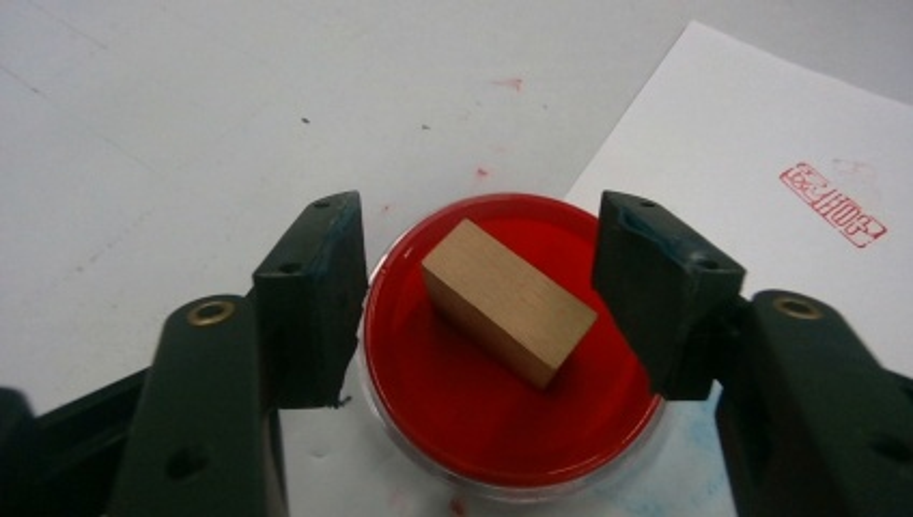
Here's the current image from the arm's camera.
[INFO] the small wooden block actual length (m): 0.035
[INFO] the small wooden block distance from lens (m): 0.095
